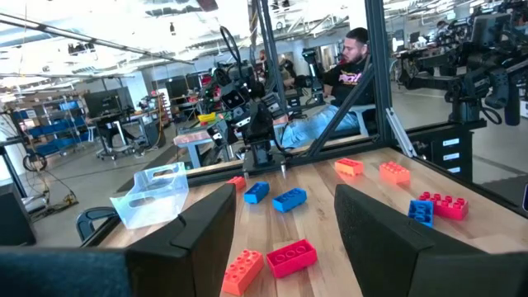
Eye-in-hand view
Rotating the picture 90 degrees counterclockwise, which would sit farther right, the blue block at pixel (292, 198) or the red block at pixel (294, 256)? the red block
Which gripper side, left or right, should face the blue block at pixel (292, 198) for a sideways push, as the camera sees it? right
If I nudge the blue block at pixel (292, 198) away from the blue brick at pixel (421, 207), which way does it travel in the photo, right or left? left
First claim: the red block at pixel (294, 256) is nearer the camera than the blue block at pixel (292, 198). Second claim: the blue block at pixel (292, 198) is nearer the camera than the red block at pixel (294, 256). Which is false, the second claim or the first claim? the second claim
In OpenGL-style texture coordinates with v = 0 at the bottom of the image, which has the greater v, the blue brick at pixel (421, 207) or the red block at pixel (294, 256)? the blue brick
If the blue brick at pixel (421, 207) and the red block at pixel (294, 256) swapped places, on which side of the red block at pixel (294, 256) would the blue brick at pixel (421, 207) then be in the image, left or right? left
